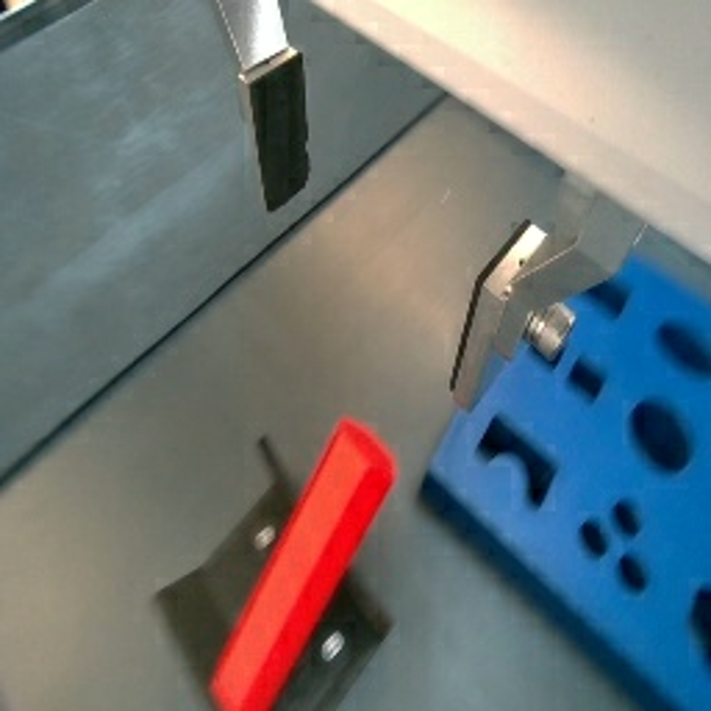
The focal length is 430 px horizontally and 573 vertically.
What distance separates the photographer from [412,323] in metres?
0.406

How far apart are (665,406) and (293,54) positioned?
329 millimetres

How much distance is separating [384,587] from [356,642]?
1.42 inches

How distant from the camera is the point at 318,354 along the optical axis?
15.54 inches

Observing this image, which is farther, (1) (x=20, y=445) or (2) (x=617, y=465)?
(1) (x=20, y=445)

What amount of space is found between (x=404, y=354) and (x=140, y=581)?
0.834ft

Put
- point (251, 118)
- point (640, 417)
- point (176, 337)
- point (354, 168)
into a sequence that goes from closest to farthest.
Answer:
point (251, 118) → point (640, 417) → point (176, 337) → point (354, 168)

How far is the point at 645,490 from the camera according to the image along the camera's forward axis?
295 mm

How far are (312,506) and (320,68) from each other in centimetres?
35.1

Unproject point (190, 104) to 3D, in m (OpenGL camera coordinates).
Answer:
(-0.142, 0.171, -0.390)

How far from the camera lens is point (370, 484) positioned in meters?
0.233

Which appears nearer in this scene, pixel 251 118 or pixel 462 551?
pixel 251 118

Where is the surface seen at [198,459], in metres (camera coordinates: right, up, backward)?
(-0.123, -0.065, -0.359)

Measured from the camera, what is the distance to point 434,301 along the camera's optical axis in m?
0.414

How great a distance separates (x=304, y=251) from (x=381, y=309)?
93mm

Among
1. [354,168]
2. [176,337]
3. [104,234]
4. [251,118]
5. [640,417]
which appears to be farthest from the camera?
[354,168]

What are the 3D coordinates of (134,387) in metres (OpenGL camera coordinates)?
(-0.189, -0.021, -0.384)

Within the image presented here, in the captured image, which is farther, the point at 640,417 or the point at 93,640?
the point at 640,417

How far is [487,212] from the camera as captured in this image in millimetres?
455

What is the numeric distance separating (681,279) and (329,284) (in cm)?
34.4

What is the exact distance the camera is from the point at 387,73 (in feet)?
1.578

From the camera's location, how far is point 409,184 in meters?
0.471

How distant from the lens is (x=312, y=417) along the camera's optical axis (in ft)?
1.221
